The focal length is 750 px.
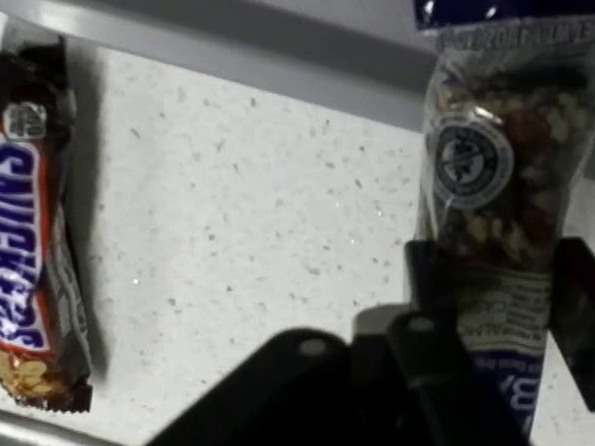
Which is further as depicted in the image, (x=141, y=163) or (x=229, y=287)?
(x=229, y=287)

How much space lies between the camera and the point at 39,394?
0.886 feet

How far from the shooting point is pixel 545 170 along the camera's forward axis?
14.3 centimetres

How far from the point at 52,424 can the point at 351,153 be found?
167 millimetres

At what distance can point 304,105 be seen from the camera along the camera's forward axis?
236mm

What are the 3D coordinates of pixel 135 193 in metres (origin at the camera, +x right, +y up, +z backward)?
(-0.054, 0.010, -0.255)

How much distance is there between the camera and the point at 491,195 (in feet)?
0.481

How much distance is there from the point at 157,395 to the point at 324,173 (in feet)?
0.377

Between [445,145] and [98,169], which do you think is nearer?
[445,145]

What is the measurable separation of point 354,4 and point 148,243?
108 millimetres

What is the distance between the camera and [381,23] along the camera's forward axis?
219 mm

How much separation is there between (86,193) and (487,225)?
0.152 metres

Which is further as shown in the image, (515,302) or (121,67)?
(121,67)

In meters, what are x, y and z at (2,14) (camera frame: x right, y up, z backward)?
(-0.087, 0.062, -0.229)

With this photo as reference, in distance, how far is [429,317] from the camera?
128 millimetres

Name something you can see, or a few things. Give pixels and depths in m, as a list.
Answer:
- nut bar [514, 165]: 0.144 m
- tray [252, 41]: 0.213 m

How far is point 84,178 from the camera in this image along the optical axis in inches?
9.98

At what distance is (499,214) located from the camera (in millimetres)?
148
